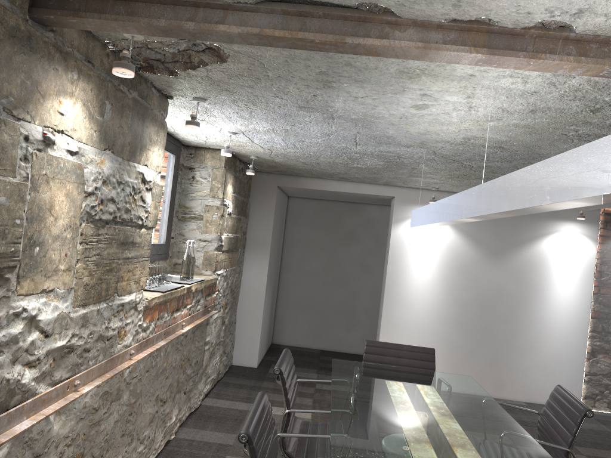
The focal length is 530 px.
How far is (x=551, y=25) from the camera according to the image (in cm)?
149

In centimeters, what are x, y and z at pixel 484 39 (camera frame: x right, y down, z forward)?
(52, -56, 155)

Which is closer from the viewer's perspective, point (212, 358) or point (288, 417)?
point (288, 417)

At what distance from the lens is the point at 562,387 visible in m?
2.86

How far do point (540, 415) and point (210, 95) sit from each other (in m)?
2.49

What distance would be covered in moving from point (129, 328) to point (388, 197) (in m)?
3.83

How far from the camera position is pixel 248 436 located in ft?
5.63

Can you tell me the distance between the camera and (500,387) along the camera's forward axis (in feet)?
18.5

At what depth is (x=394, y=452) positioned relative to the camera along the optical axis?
2012 millimetres

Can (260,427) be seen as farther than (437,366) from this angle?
No

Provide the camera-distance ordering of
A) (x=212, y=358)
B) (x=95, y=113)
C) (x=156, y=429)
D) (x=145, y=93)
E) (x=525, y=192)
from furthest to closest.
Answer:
(x=212, y=358) → (x=156, y=429) → (x=145, y=93) → (x=95, y=113) → (x=525, y=192)

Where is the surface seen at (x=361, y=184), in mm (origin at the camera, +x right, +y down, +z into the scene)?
(616, -486, 5783)

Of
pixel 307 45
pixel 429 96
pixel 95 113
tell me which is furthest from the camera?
pixel 429 96

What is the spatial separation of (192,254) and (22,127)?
7.75ft

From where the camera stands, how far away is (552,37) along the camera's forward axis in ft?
5.02

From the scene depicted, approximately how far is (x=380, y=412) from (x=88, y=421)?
51.5 inches

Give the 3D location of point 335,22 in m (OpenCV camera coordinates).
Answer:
(0.09, -0.61, 1.57)

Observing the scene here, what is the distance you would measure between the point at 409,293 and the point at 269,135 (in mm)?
2864

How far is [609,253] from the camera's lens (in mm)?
5358

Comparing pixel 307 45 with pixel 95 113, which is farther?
pixel 95 113

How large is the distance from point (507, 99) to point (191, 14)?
4.38 ft

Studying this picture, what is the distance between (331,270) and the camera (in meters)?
7.14

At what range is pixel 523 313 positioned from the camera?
18.6 feet
